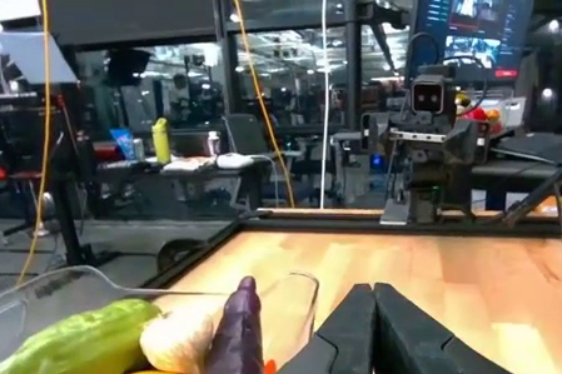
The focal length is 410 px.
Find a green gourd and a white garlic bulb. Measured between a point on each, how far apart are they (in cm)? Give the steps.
Green gourd: pixel (79, 354), depth ≈ 24.0 cm
White garlic bulb: pixel (177, 335), depth ≈ 26.7 cm
Gap across the image ≈ 4.8 cm
Depth gap = 26.7 - 24.0 = 2.7 cm
Straight-line distance = sqrt(gap across the image^2 + depth gap^2) = sqrt(4.8^2 + 2.7^2) = 5.5 cm
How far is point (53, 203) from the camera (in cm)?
276.1
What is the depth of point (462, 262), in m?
0.623
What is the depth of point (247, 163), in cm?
215.9
